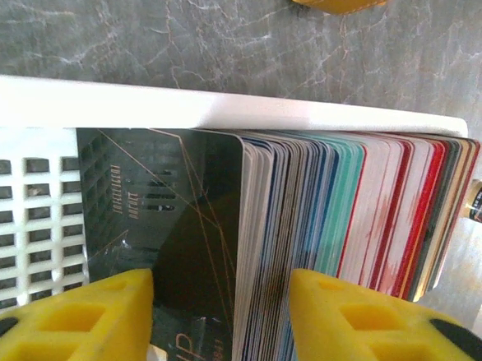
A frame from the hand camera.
- What is the lateral distance, with direction, from the gripper tips to the white tray at pixel (202, 104)? Report lengths in meters.
- left by 0.005 m
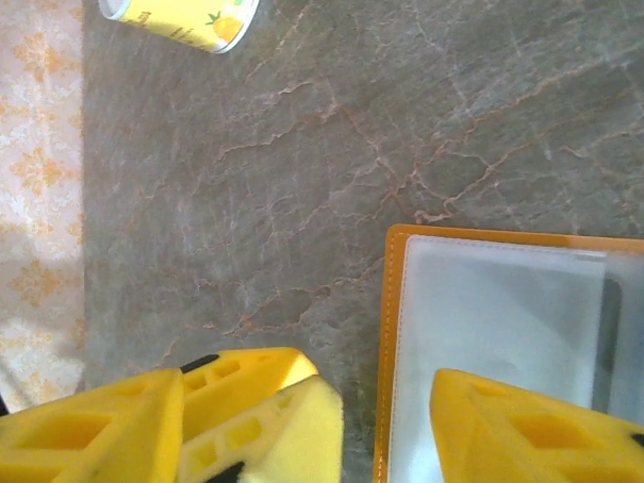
- What is the lateral distance, with direction, from the gripper tips to the dark strip? Report lengths in meters.
- right by 0.072 m
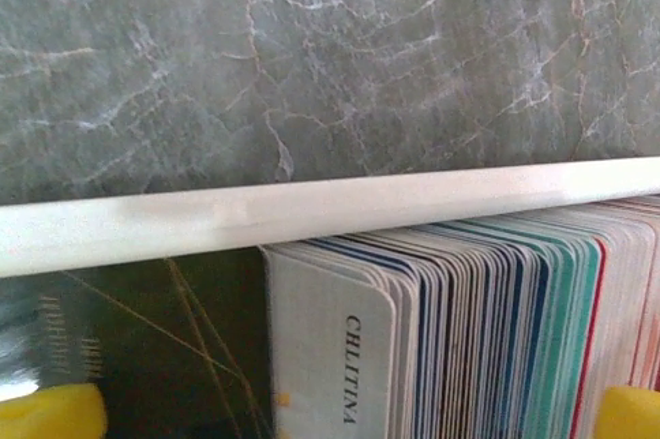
- What is the lateral distance, with direction, from the gripper tips to the cards at pixel (479, 366)? Report lengths in meters.
- right by 0.020 m
